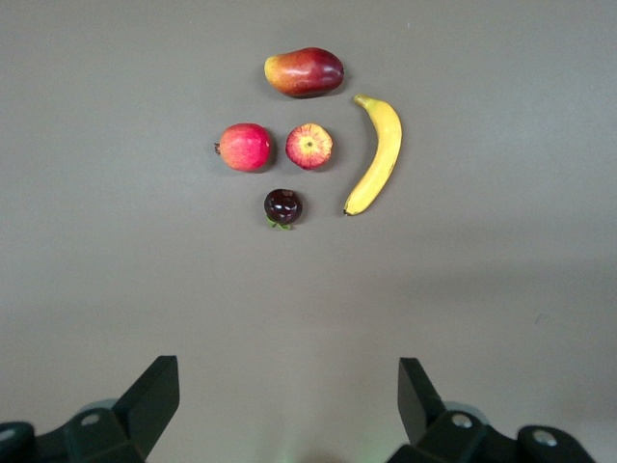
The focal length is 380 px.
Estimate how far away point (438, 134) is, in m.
0.60
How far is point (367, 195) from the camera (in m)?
0.59
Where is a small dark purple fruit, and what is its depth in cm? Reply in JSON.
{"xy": [283, 203], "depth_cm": 58.3}
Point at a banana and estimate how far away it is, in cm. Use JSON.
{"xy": [384, 118], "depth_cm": 57.3}
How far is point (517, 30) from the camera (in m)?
0.57
